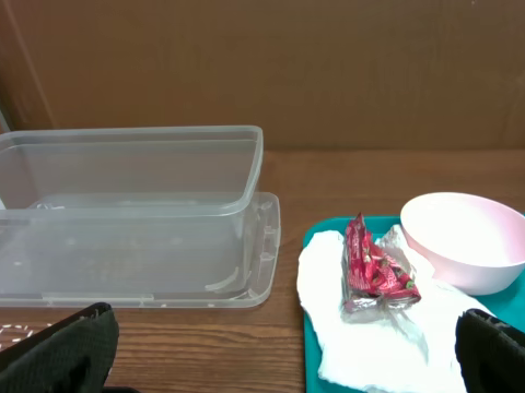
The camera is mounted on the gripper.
Distance between end-effector fingertips and the red snack wrapper?
=> Approximately 22.1 centimeters
I'd like to know the vertical offset, gripper frame, from my fingers' line to the white napkin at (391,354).
=> 14.1 centimeters down
What direction, left or right, puts the gripper in line with the white napkin?
=> Right
